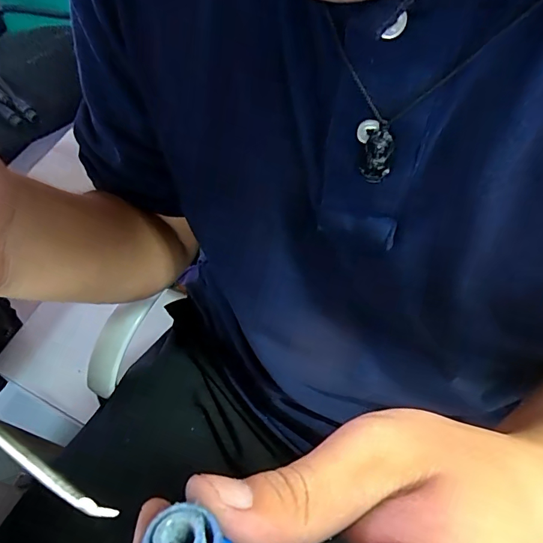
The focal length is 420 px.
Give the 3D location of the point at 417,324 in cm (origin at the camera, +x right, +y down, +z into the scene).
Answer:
(8.6, 3.3, 25.9)

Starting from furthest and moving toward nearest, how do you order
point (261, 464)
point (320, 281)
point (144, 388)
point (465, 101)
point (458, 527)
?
1. point (144, 388)
2. point (261, 464)
3. point (320, 281)
4. point (465, 101)
5. point (458, 527)

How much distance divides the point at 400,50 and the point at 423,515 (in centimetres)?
15.9

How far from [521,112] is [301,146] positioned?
89 millimetres

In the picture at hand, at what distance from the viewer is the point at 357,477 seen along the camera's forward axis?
0.107 m

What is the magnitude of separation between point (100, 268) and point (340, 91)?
169 mm

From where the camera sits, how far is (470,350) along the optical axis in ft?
0.841

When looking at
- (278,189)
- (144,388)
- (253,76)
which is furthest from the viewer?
(144,388)

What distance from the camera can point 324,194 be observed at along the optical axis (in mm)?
226

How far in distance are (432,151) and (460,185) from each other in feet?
0.068

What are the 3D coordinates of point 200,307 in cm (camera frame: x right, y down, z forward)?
(-7.5, 3.9, 43.3)

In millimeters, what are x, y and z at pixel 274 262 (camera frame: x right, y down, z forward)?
(1, -5, 277)

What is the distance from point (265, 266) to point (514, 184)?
0.484 ft

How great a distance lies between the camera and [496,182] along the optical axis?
0.622ft

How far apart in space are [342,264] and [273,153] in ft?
0.247

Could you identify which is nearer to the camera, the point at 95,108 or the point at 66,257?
the point at 66,257

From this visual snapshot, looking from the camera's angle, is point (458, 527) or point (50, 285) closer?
point (458, 527)

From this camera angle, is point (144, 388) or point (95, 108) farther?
point (144, 388)

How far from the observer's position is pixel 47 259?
0.656ft

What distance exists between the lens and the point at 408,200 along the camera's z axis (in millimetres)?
211

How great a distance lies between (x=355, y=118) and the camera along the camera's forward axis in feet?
0.627

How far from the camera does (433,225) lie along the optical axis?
0.214 m

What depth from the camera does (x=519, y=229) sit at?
19.9 cm
